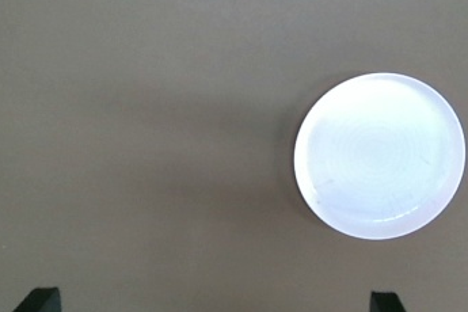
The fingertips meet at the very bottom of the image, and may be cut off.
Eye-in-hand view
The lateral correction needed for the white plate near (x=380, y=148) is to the right.
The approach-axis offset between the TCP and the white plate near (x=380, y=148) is 0.414 meters.
